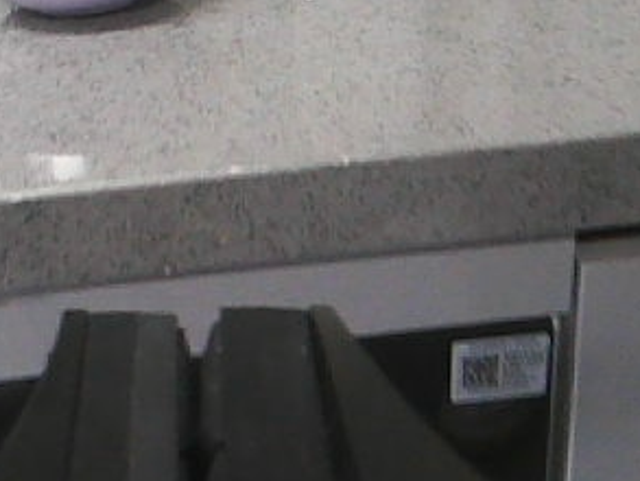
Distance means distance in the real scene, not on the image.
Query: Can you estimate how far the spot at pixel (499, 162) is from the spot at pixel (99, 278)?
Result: The segment joining the spot at pixel (99, 278) and the spot at pixel (499, 162) has a length of 15.0 centimetres.
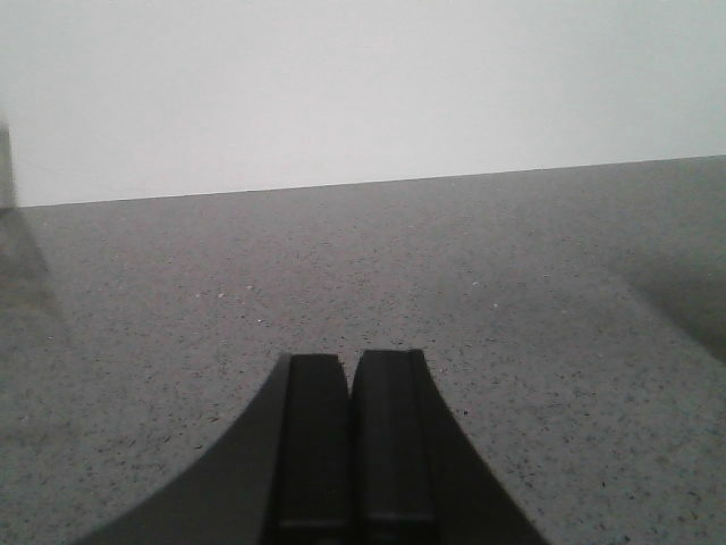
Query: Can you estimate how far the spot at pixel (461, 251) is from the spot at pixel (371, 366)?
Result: The segment joining the spot at pixel (371, 366) and the spot at pixel (461, 251) has a length of 37.4 centimetres.
